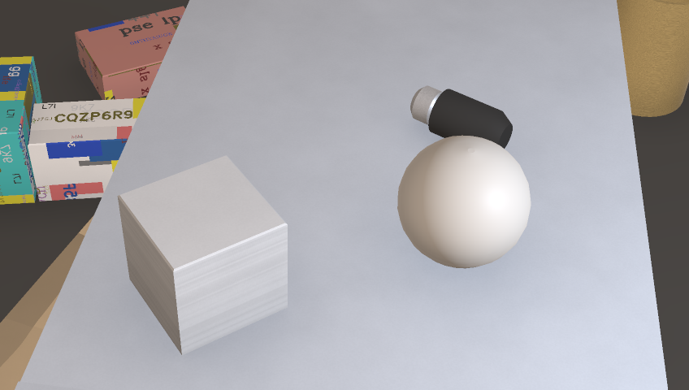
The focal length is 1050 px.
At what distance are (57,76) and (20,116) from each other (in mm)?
147

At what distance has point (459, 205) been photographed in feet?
1.39

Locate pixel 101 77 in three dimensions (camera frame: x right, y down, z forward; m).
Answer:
(-0.184, -0.089, 0.798)

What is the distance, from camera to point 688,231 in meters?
0.73

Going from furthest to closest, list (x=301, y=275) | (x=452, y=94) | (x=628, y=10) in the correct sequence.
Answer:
(x=628, y=10)
(x=452, y=94)
(x=301, y=275)

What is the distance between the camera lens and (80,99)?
2.686 ft

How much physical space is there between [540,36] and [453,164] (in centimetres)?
20.1

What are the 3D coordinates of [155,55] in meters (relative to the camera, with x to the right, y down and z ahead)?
(-0.147, -0.108, 0.816)

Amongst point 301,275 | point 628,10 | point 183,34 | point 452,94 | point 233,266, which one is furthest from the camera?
point 628,10

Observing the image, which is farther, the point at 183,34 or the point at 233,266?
the point at 183,34

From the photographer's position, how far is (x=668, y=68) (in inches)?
31.42

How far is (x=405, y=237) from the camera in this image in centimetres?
47.4

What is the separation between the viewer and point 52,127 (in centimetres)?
70.9

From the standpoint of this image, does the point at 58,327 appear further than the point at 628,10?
No

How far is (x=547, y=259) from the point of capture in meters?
0.47

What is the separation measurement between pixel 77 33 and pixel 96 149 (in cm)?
16.8

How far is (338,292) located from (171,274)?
0.281 feet

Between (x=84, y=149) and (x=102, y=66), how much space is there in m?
0.12

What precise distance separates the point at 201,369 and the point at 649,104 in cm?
52.0

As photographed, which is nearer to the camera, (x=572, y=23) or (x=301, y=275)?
(x=301, y=275)

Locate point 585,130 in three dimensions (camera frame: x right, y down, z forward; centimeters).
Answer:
(12.3, -3.3, 53.8)

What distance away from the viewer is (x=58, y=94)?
823mm

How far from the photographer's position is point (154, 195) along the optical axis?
41.7 centimetres
